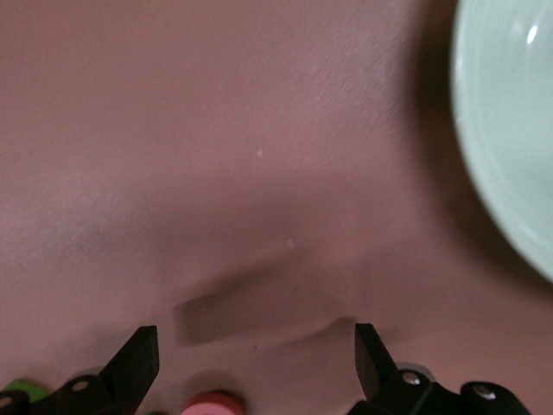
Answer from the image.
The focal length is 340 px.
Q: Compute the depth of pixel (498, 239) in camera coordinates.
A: 14.4cm.
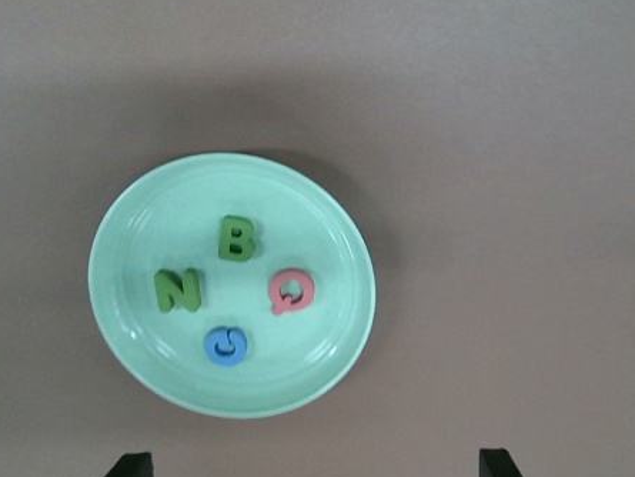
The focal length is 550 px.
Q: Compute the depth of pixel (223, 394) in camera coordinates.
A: 42.4cm.
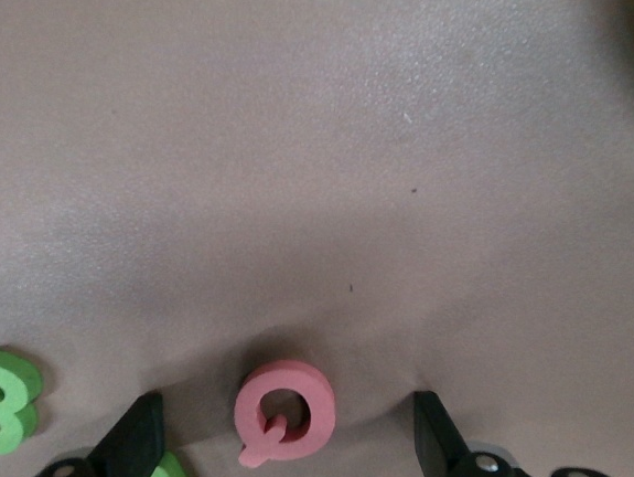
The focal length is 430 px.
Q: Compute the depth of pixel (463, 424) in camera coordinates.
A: 14.2cm.
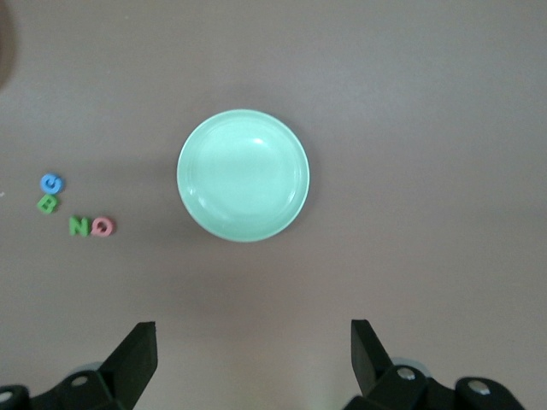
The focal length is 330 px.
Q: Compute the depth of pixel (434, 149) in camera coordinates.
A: 49.9cm.
